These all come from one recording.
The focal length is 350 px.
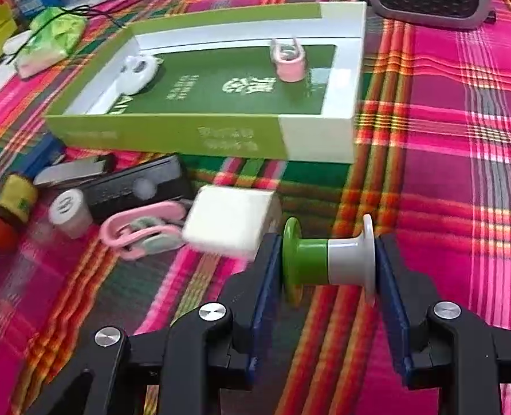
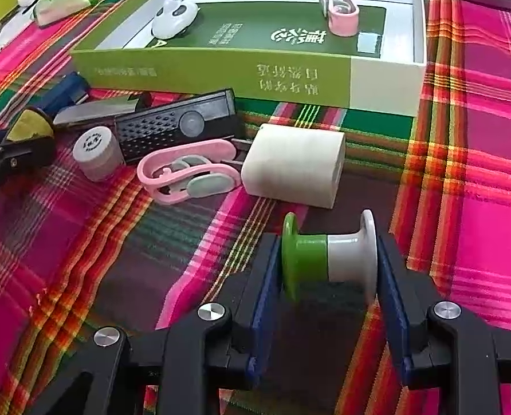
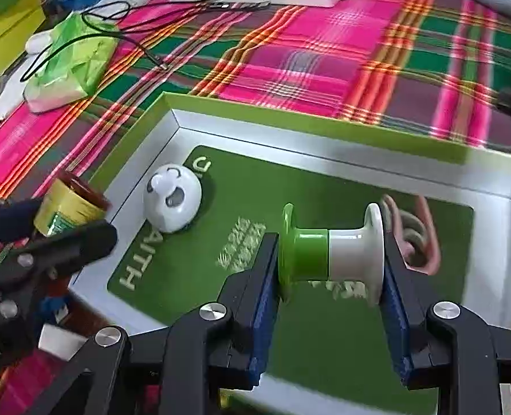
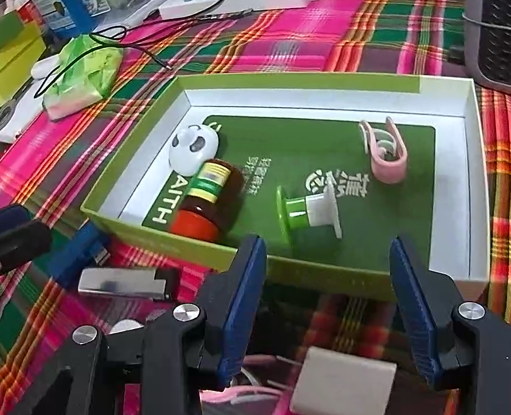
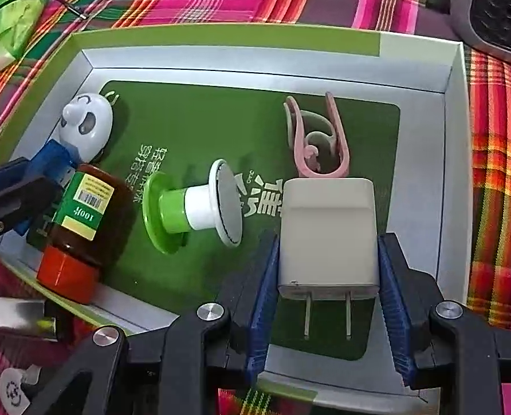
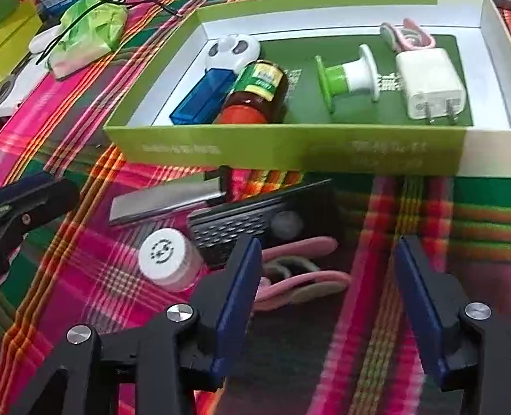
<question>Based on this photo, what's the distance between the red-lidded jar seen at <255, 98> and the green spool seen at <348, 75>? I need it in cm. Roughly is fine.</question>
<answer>Approx. 5 centimeters.</answer>
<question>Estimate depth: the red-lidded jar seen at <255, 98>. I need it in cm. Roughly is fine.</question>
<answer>Approx. 18 centimeters.</answer>
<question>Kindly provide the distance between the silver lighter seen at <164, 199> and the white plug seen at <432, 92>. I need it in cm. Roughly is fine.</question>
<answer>Approx. 15 centimeters.</answer>
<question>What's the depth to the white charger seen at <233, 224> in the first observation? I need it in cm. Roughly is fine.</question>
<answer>Approx. 16 centimeters.</answer>
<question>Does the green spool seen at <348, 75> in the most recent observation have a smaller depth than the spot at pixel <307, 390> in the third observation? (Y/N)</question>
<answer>N.</answer>
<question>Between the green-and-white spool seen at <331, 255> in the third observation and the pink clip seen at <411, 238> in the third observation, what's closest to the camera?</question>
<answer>The green-and-white spool.</answer>
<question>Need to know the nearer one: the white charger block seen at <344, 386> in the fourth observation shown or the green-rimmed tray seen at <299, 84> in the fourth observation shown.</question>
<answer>The white charger block.</answer>
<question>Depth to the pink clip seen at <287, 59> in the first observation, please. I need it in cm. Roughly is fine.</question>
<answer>Approx. 24 centimeters.</answer>
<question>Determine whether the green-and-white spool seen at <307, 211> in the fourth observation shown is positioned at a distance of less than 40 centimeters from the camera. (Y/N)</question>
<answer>Y.</answer>
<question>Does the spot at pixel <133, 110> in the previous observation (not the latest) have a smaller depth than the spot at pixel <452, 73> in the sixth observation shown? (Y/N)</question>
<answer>N.</answer>
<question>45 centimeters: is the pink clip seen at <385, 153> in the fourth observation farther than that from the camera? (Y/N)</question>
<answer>N.</answer>
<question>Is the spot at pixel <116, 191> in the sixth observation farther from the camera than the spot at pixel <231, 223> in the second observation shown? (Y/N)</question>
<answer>Y.</answer>
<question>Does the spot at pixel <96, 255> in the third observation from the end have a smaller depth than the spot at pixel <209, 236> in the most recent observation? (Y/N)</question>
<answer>N.</answer>
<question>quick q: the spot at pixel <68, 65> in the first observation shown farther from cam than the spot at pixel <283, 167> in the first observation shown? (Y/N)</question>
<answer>Y.</answer>
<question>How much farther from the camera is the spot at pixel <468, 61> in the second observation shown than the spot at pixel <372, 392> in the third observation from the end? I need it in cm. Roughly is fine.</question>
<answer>6 centimeters.</answer>
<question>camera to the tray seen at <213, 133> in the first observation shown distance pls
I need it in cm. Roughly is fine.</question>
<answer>Approx. 20 centimeters.</answer>
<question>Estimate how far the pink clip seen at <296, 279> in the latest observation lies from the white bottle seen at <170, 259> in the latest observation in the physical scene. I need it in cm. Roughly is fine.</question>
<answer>Approx. 6 centimeters.</answer>
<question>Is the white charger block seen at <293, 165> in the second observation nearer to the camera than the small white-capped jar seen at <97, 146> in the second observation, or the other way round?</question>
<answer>The white charger block.</answer>
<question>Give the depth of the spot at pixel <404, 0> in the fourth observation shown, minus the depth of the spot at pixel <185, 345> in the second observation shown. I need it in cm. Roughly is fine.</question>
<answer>28 centimeters.</answer>
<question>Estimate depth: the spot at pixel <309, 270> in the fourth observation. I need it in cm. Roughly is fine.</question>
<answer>Approx. 16 centimeters.</answer>
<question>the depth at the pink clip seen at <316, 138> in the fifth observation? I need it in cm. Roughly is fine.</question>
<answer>Approx. 14 centimeters.</answer>
